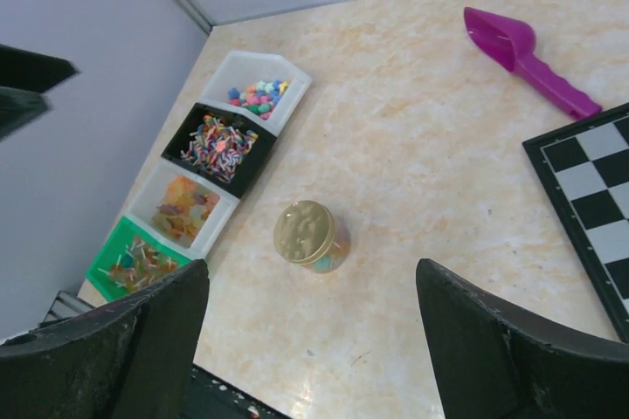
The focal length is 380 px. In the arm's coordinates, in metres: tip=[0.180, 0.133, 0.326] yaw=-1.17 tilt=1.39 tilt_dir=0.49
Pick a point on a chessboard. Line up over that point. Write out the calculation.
Chessboard: pixel (613, 161)
Going straight down, the gripper lands at: (455, 360)
Error right in the image ≈ 0.194 m
Error up in the image ≈ 0.178 m
Image right, in the arm's axes = (cos(yaw), sin(yaw)) = (cos(-1.17), sin(-1.17)) = (0.390, -0.921)
Image up, in the arm's axes = (-sin(yaw), cos(yaw)) = (0.921, 0.390)
Move = error right × image right + error up × image up = 0.194 × (0.390, -0.921) + 0.178 × (0.921, 0.390) = (0.240, -0.109) m
Goal = tip + move = (0.180, 0.133) + (0.240, -0.109) = (0.420, 0.024) m
Length of the move = √(0.240² + (-0.109)²) = 0.264 m
Lined up before moving (within 0.02 m)? 0.264 ≥ 0.02, so no
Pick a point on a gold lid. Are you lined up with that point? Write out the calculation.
Gold lid: pixel (304, 226)
Going straight down, the gripper lands at: (455, 360)
Error right in the image ≈ -0.147 m
Error up in the image ≈ 0.161 m
Image right, in the arm's axes = (cos(yaw), sin(yaw)) = (cos(-1.17), sin(-1.17)) = (0.390, -0.921)
Image up, in the arm's axes = (-sin(yaw), cos(yaw)) = (0.921, 0.390)
Move = error right × image right + error up × image up = -0.147 × (0.390, -0.921) + 0.161 × (0.921, 0.390) = (0.091, 0.198) m
Goal = tip + move = (0.180, 0.133) + (0.091, 0.198) = (0.271, 0.331) m
Length of the move = √(0.091² + 0.198²) = 0.218 m
Lined up (within 0.02 m)? 0.218 ≥ 0.02, so no
